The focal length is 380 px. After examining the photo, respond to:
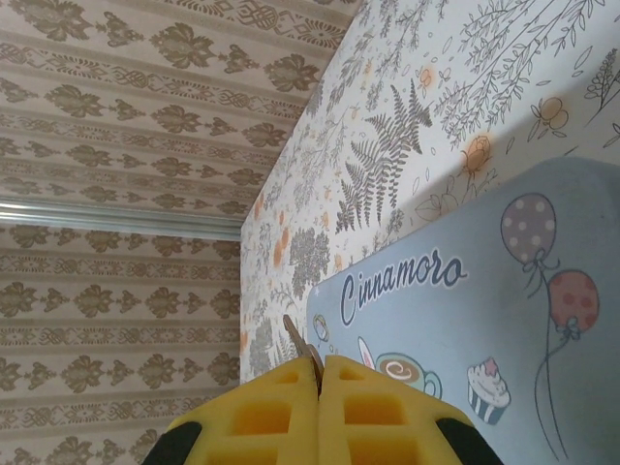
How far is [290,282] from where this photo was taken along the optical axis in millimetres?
501

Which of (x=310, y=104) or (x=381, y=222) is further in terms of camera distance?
(x=310, y=104)

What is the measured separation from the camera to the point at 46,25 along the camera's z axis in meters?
0.413

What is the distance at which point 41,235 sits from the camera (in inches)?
30.88

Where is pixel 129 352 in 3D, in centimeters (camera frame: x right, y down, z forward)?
(-37.5, 24.5, 76.8)

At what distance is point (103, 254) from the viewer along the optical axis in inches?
32.12

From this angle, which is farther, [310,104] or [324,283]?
[310,104]

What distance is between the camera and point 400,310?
0.450 feet

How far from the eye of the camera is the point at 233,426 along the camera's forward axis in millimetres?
66

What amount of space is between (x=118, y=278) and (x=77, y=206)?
0.176 metres

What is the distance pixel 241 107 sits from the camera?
21.72 inches

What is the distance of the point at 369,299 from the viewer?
0.517 feet

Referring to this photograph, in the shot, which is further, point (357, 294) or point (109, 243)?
point (109, 243)

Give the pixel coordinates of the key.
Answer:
(298, 339)

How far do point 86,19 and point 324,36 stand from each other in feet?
0.862

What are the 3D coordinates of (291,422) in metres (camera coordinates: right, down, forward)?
(-0.004, 0.032, 0.064)

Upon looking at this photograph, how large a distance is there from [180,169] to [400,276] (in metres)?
0.639

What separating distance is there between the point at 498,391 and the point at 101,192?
0.829 m
